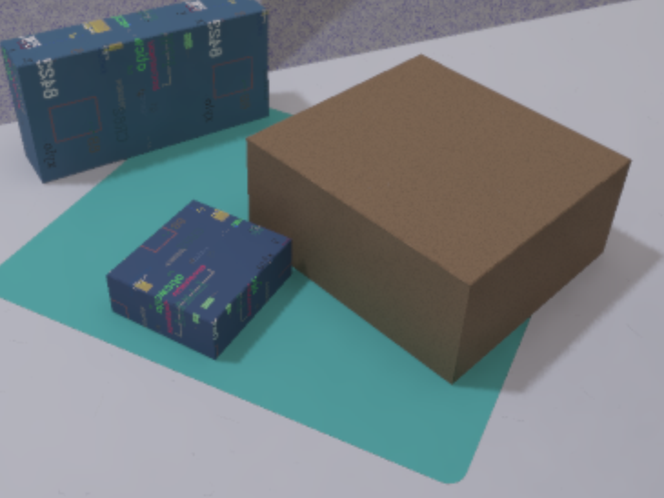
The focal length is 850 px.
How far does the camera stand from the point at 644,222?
22.69 inches

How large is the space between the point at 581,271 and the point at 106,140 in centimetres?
33.0

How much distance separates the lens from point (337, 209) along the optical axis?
1.534ft

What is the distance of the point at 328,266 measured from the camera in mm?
501

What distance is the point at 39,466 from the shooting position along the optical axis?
0.424m

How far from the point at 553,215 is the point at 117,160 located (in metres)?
0.312

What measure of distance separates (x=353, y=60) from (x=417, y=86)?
18.8 cm

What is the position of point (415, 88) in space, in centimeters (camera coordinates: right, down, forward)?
(5.5, -10.6, 55.0)

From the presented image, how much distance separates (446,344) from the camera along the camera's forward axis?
0.451 meters

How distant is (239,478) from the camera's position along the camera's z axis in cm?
42.1

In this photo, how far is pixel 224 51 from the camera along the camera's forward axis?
1.961 feet

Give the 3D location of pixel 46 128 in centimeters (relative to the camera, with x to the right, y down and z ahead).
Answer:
(-18.5, -7.9, 56.0)

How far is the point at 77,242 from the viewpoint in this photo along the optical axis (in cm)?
54.2

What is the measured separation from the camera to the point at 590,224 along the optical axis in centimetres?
50.2

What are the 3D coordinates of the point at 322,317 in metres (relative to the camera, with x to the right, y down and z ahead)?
(-0.005, 0.040, 0.501)

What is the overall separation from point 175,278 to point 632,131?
38.9 centimetres
